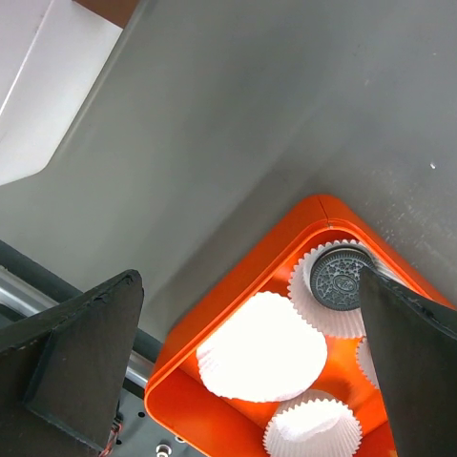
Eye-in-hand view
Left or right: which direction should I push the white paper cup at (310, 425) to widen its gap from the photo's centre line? Right
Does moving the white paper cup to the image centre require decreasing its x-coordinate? Yes
